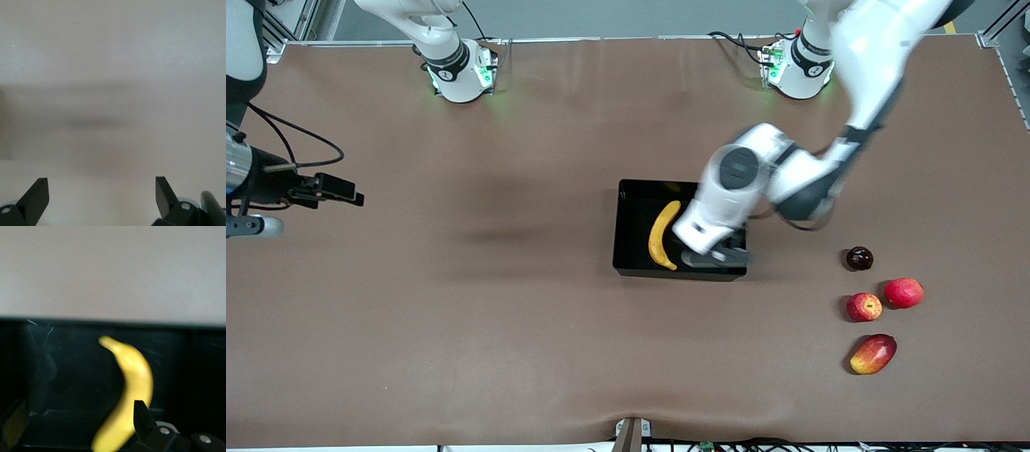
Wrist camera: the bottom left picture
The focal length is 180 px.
<question>distance left right from fingers to the banana at (131, 386)?</question>
<answer>right by 2.7 inches</answer>
<question>How much further along its pointing direction must the tool tip go to reach the level of the banana at (131, 386)?</question>
<answer>3.7 inches</answer>
